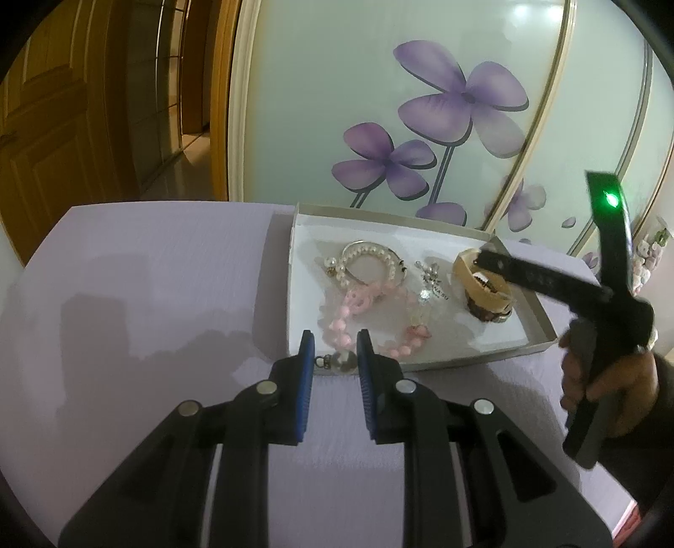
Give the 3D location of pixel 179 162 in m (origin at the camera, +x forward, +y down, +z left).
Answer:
(1.976, -1.083, 1.498)

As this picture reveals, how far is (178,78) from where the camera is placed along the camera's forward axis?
1568mm

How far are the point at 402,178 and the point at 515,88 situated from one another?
1.486ft

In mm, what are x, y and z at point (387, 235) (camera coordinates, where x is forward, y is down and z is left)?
(313, -50, -64)

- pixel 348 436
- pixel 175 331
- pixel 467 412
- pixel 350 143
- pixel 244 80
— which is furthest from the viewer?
pixel 350 143

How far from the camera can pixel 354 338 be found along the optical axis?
0.669 ft

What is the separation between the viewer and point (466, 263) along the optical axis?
0.887ft

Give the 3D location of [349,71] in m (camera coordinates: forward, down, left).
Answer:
(0.438, -0.445, -0.030)

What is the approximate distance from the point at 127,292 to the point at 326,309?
0.634 feet

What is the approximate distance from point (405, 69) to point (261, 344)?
2.011 feet

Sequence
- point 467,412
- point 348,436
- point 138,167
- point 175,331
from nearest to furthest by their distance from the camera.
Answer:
point 467,412 < point 348,436 < point 175,331 < point 138,167

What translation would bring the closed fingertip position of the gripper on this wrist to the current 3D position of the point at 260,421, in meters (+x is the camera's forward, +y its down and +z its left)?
(-0.067, 0.007, 0.021)

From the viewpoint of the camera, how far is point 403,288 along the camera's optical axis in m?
0.254

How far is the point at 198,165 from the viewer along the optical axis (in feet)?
6.469

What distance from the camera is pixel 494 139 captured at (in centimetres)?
56.0

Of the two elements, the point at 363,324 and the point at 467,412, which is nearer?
the point at 467,412

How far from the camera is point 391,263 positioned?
10.75 inches

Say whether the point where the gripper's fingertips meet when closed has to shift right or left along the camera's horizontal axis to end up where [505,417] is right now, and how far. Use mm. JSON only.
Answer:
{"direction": "right", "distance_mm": 52}

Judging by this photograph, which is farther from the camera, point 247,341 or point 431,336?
point 431,336

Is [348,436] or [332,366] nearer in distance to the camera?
[332,366]

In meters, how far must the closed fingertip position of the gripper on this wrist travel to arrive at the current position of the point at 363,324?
0.089

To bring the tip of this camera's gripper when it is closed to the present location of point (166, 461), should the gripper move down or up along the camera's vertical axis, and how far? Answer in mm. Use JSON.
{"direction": "down", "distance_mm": 16}

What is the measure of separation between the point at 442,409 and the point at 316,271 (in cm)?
19.5

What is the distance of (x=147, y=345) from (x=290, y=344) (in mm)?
120

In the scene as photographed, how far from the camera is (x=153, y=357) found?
156 mm

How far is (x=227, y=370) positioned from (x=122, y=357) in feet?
0.310

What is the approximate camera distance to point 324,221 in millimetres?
297
